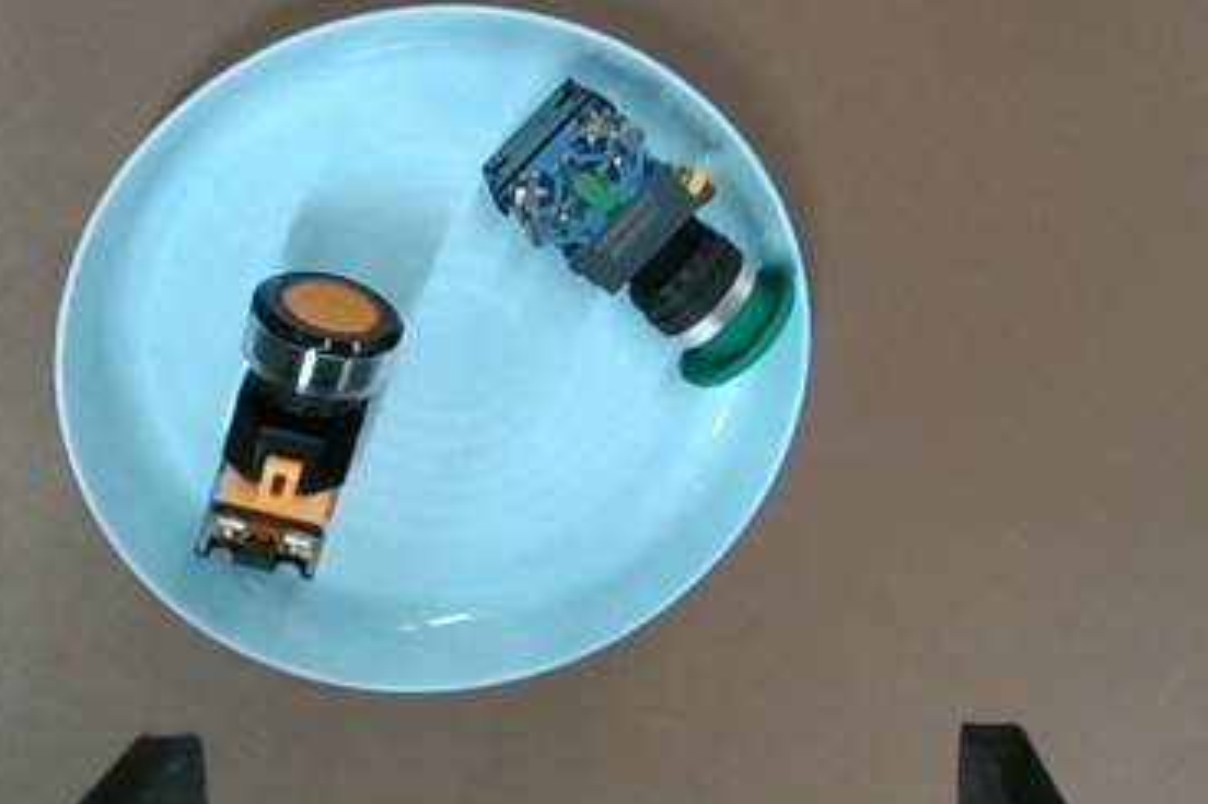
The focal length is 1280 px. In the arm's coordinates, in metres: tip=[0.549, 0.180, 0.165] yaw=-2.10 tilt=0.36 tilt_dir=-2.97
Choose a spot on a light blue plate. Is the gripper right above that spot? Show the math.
Light blue plate: at (546, 487)
Going straight down, the gripper lands at: (463, 279)
Gap right in the picture ≈ 0.018 m
Gap up in the picture ≈ -0.064 m
Picture right, in the arm's axes = (cos(yaw), sin(yaw)) = (cos(-2.10), sin(-2.10)) = (-0.505, -0.863)
Picture up, in the arm's axes = (-sin(yaw), cos(yaw)) = (0.863, -0.505)
Move = gap right × picture right + gap up × picture up = 0.018 × (-0.505, -0.863) + (-0.064) × (0.863, -0.505) = (-0.064, 0.017) m
Goal = tip + move = (0.549, 0.180) + (-0.064, 0.017) = (0.485, 0.197) m
Distance to move = √((-0.064)² + 0.017²) = 0.066 m
Lined up (within 0.02 m)? 0.066 ≥ 0.02, so no
